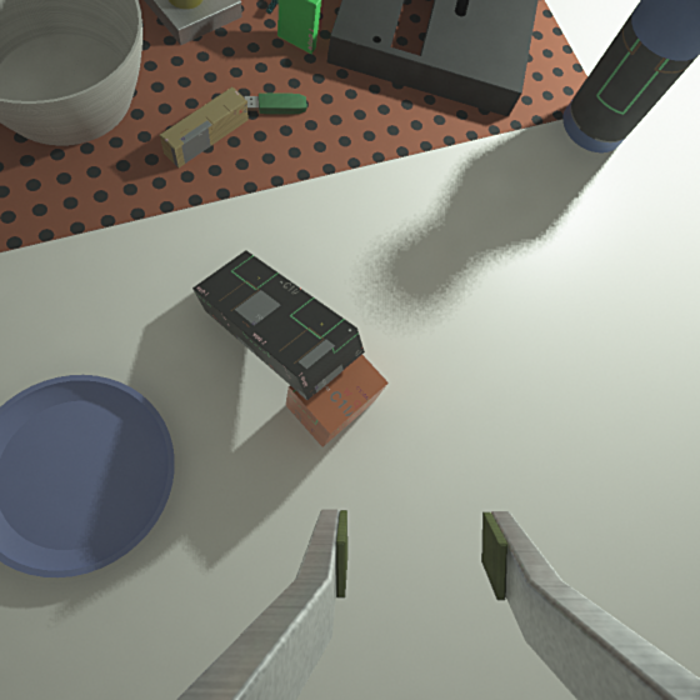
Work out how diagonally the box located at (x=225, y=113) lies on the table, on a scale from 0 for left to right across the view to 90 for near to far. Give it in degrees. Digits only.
45
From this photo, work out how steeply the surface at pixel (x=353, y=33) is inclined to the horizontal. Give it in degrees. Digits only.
0
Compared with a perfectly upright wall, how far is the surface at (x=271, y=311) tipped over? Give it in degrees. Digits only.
60
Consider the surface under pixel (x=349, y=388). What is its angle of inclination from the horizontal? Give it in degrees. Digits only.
0
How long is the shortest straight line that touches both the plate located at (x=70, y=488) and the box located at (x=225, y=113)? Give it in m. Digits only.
0.19
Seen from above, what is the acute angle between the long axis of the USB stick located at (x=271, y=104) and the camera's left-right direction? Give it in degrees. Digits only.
6
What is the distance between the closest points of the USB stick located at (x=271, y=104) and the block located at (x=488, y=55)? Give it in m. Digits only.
0.05
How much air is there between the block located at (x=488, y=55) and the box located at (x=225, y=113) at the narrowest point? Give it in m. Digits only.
0.10
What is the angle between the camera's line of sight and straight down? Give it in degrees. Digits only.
20
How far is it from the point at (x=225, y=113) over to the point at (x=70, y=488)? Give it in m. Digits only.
0.31
